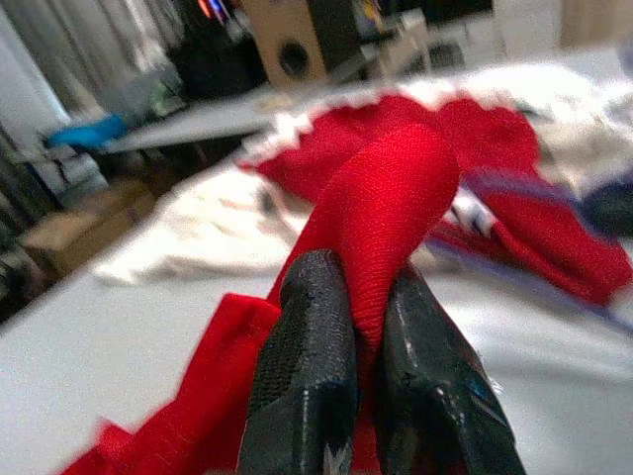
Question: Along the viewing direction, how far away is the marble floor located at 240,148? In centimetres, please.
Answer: This photo doesn't show any marble floor.

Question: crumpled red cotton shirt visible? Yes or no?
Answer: yes

